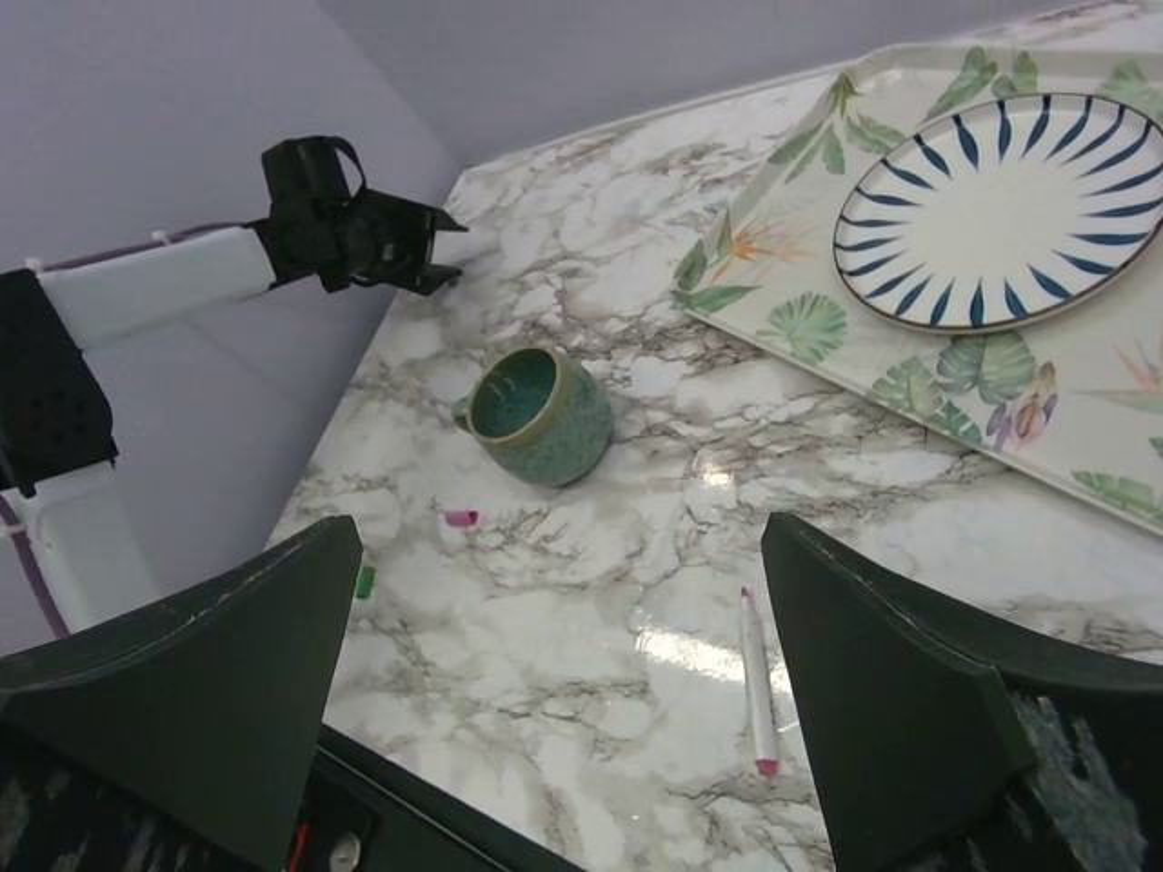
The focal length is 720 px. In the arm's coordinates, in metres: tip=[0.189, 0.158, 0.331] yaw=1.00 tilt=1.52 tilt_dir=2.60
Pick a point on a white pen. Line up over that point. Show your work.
White pen: pixel (756, 676)
Going straight down, the gripper lands at: (908, 786)
Error right in the image ≈ -0.070 m
Error up in the image ≈ 0.069 m
Image right, in the arm's axes = (cos(yaw), sin(yaw)) = (cos(1.00), sin(1.00)) = (0.540, 0.841)
Image up, in the arm's axes = (-sin(yaw), cos(yaw)) = (-0.841, 0.540)
Move = error right * image right + error up * image up = -0.070 * (0.540, 0.841) + 0.069 * (-0.841, 0.540) = (-0.096, -0.022) m
New position = tip + move = (0.189, 0.158) + (-0.096, -0.022) = (0.093, 0.136) m
Length of the move = sqrt((-0.096)^2 + (-0.022)^2) = 0.098 m
Lined up to begin with (within 0.02 m)? 0.098 >= 0.02, so no
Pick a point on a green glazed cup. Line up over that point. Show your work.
Green glazed cup: pixel (547, 409)
Going straight down, the gripper lands at: (908, 786)
Error right in the image ≈ -0.167 m
Error up in the image ≈ 0.261 m
Image right, in the arm's axes = (cos(yaw), sin(yaw)) = (cos(1.00), sin(1.00)) = (0.540, 0.841)
Image up, in the arm's axes = (-sin(yaw), cos(yaw)) = (-0.841, 0.540)
Move = error right * image right + error up * image up = -0.167 * (0.540, 0.841) + 0.261 * (-0.841, 0.540) = (-0.310, 0.000) m
New position = tip + move = (0.189, 0.158) + (-0.310, 0.000) = (-0.121, 0.158) m
Length of the move = sqrt((-0.310)^2 + 0.000^2) = 0.310 m
Lined up to begin with (within 0.02 m)? 0.310 >= 0.02, so no
